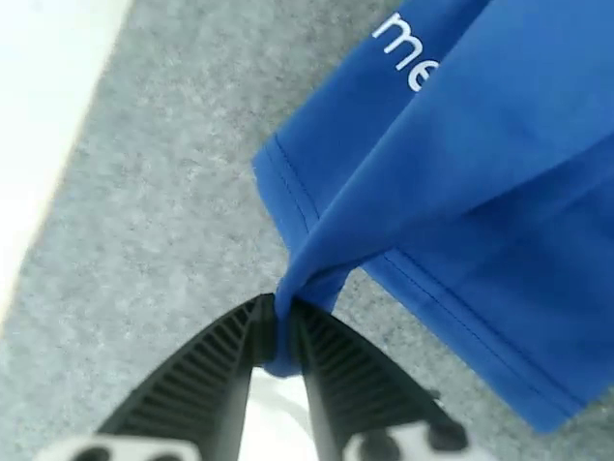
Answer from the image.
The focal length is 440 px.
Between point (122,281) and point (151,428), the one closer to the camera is point (151,428).
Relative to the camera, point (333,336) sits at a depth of 110 mm.
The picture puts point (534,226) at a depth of 156 mm.
